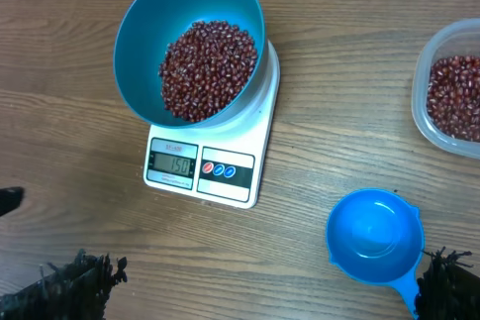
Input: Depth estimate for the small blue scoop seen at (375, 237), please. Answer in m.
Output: 0.317 meters.
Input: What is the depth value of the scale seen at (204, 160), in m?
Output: 0.386 meters.
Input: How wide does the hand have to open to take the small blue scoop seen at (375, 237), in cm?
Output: 8.7 centimeters.
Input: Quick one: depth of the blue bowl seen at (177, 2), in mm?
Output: 357 millimeters.
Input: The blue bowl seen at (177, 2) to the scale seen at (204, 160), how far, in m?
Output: 0.181 meters.
